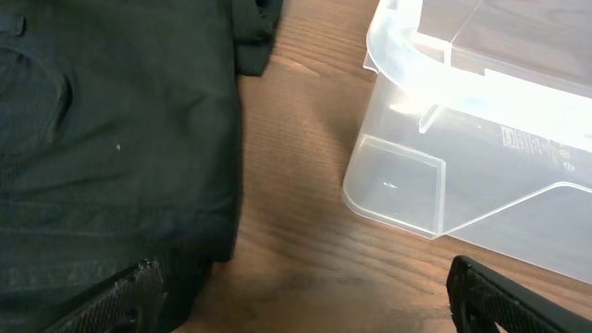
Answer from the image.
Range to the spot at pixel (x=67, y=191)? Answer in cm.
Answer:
I'd say 19.9 cm.
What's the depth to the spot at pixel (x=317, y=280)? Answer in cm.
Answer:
Depth: 19.0 cm.
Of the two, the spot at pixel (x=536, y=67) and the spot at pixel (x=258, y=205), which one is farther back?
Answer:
The spot at pixel (x=536, y=67).
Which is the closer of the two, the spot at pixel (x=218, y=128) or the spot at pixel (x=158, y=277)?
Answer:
Should be the spot at pixel (x=158, y=277).
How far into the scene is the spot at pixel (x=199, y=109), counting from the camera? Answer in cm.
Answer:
It's roughly 24.4 cm from the lens.
